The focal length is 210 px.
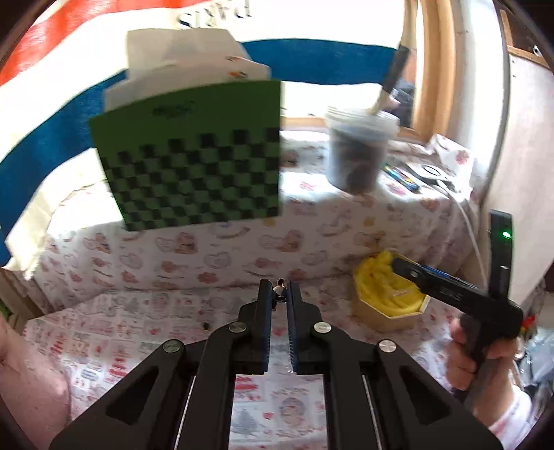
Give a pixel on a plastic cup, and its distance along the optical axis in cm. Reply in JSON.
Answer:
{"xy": [360, 153], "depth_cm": 22.3}

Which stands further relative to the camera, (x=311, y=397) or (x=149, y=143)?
(x=311, y=397)

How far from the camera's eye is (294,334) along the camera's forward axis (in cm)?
7.3

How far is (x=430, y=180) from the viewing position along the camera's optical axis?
0.28m

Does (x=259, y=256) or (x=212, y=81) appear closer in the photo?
(x=212, y=81)

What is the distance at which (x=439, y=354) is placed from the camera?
0.20m

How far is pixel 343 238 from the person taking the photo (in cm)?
28.1

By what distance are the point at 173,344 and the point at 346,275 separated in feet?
1.02

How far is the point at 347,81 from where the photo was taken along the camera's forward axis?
201 millimetres

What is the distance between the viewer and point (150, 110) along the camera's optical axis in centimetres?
12.3

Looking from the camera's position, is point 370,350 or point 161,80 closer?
point 370,350

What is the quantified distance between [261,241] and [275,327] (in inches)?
4.63

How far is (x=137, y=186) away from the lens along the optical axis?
165mm

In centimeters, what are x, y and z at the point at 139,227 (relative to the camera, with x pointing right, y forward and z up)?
(-14.6, 19.6, 0.4)

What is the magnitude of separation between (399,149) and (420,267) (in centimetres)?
24.3

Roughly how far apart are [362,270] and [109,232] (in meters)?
0.36

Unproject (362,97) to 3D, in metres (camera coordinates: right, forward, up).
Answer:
(0.110, 0.215, 0.169)

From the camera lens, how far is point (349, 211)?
25.0 cm

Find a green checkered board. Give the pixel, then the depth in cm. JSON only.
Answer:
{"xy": [193, 155], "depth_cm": 15.8}
